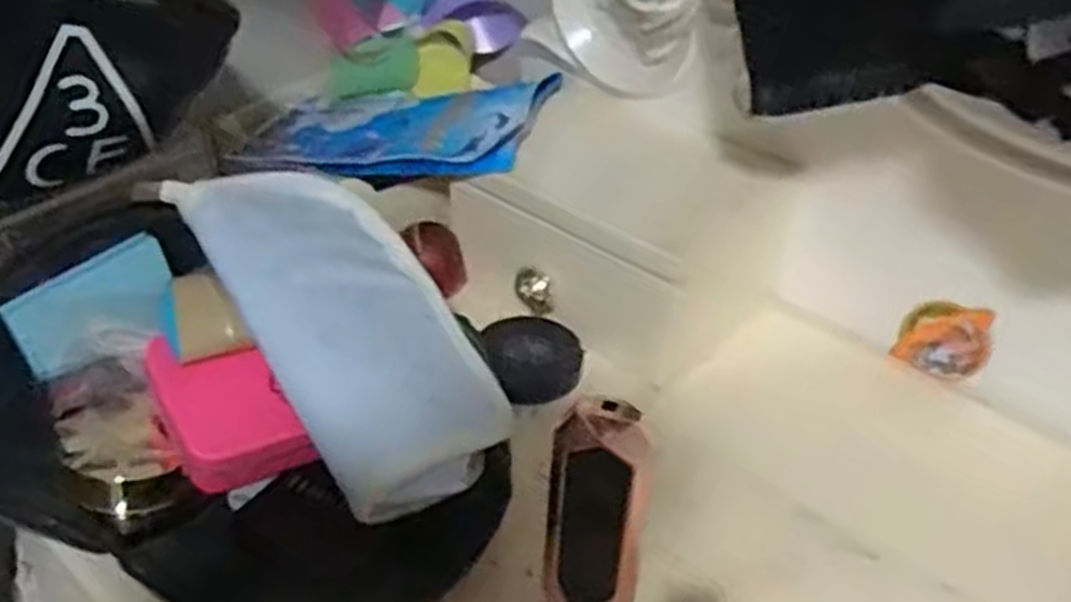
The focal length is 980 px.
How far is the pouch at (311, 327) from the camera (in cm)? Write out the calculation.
Endpoints: (257, 172), (457, 493)
Actual span: about 19.6 cm
Span in the image = sqrt((457 - 257)^2 + (493 - 172)^2) = 378 px
Depth = focal length * actual span / span in the image = 980 * 19.6 / 378 = 50.8 cm
